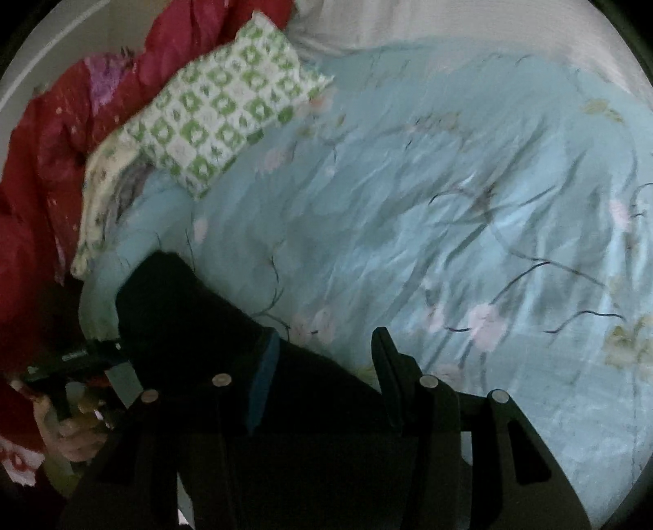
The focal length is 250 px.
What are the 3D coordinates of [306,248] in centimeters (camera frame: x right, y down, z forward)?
(-1.8, -2.1, 23.3)

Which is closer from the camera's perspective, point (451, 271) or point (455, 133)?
point (451, 271)

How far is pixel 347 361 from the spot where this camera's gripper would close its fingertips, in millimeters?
43

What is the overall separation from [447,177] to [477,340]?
0.15 meters

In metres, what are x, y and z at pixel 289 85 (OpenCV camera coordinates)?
(-0.063, -0.322, 0.347)

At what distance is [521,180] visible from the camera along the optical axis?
160 millimetres

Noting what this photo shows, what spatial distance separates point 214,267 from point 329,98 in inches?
13.21

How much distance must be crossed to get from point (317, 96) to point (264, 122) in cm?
11.0

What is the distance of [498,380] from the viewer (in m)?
0.11

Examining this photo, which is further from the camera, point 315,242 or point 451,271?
point 315,242

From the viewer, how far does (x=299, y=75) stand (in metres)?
0.34

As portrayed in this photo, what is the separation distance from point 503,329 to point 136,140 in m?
0.52

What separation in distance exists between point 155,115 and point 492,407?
50.1cm

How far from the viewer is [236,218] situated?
318mm

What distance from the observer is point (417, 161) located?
0.738ft

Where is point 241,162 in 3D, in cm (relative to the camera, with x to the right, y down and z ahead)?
(-14.2, -18.5, 38.4)

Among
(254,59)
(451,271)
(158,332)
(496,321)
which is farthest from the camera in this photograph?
(254,59)

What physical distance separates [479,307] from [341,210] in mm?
153

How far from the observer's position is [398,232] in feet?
0.64

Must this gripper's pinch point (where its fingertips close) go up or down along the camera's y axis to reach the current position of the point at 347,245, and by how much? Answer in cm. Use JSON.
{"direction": "up", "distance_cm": 5.8}

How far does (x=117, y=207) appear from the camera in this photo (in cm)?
35.5

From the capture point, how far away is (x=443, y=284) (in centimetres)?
15.8

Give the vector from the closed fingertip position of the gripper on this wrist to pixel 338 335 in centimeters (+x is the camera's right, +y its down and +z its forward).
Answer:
(0.8, 0.9, 4.5)

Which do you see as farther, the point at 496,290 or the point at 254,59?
the point at 254,59

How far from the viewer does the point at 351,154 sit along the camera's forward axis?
275 mm

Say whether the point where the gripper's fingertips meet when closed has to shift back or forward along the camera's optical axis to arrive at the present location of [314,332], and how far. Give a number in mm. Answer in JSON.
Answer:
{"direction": "forward", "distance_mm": 56}

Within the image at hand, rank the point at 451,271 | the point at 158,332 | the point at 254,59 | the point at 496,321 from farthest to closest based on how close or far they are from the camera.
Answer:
the point at 254,59, the point at 158,332, the point at 451,271, the point at 496,321
